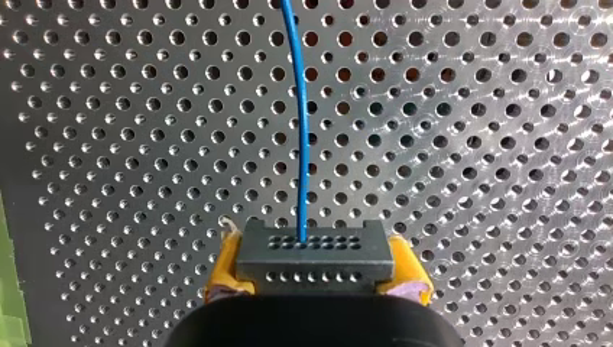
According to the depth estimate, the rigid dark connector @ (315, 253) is 11 cm from the camera.
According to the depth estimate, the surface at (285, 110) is 27 cm from the camera.
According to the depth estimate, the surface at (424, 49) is 25 cm from the camera.
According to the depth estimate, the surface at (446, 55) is 25 cm from the camera.
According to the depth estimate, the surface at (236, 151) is 29 cm from the camera.
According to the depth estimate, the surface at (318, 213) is 29 cm from the camera.
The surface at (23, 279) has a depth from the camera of 34 cm.
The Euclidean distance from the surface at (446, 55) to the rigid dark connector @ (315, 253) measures 18 cm.
